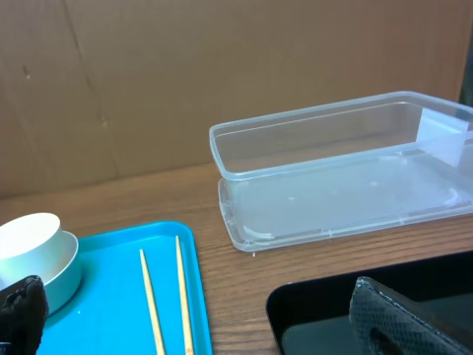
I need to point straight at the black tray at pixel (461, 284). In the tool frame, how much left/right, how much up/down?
Right by 22.9 centimeters, down by 12.9 centimeters
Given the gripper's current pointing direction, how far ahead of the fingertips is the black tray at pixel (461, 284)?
14.2 centimeters
